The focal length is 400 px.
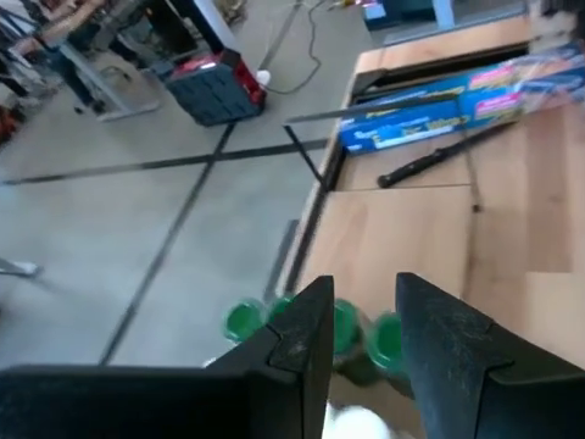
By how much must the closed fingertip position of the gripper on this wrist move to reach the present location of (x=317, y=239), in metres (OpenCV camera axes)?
(0.015, 0.007, 0.415)

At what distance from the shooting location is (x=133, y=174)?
9.345ft

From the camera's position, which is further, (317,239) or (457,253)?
(317,239)

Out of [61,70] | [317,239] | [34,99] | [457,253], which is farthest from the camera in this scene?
[34,99]

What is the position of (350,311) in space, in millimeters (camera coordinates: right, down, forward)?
(47, 74, 315)

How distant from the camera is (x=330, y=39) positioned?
2683 mm

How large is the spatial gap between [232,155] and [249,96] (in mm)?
375

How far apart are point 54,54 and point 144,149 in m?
1.345

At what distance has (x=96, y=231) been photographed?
8.566ft

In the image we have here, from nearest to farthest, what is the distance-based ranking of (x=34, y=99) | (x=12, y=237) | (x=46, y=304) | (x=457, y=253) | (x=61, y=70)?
(x=457, y=253) → (x=46, y=304) → (x=12, y=237) → (x=61, y=70) → (x=34, y=99)

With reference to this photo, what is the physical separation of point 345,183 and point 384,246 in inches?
7.30

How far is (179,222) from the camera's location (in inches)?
87.54

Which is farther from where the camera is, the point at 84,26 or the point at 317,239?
the point at 84,26

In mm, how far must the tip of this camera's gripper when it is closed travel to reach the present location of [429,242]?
359

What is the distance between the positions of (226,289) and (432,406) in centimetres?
171.5

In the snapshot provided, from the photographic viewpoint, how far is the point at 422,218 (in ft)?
1.517

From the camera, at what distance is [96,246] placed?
2496 mm

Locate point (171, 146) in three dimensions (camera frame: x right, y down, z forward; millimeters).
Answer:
(-841, -507, 2837)

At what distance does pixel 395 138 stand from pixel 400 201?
0.156m

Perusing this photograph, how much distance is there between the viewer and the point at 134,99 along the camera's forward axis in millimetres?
3680

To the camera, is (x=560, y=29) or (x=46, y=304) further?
(x=46, y=304)

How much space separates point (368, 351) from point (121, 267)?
86.36 inches

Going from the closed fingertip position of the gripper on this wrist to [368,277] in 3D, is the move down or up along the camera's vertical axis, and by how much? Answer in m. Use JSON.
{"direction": "down", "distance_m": 0.047}

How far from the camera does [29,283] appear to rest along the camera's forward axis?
262.4 centimetres

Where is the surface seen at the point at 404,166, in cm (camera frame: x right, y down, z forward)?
(16.6, -7.9, 57.5)

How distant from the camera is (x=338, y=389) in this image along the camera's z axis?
39.2cm

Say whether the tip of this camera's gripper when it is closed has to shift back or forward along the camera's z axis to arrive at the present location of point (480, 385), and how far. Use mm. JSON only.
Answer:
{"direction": "back", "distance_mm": 52}
